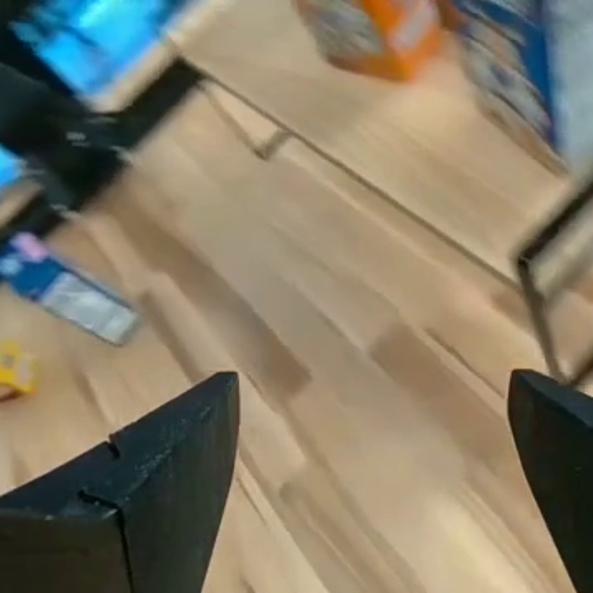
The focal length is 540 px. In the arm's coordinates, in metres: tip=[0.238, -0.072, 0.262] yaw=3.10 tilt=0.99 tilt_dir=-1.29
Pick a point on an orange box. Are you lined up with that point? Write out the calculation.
Orange box: at (376, 35)
Going straight down, the gripper lands at: (548, 552)
Offset right in the picture ≈ -0.021 m
Offset up in the picture ≈ 0.250 m
Picture right, in the arm's axes = (cos(yaw), sin(yaw)) = (cos(3.10), sin(3.10)) = (-0.999, 0.042)
Picture up, in the arm's axes = (-sin(yaw), cos(yaw)) = (-0.042, -0.999)
Move = offset right · picture right + offset up · picture up = -0.021 · (-0.999, 0.042) + 0.250 · (-0.042, -0.999) = (0.010, -0.251) m
New position = tip + move = (0.238, -0.072) + (0.010, -0.251) = (0.248, -0.323) m
Distance to move = √(0.010² + (-0.251)²) = 0.251 m
Lined up (within 0.02 m)? 0.251 ≥ 0.02, so no
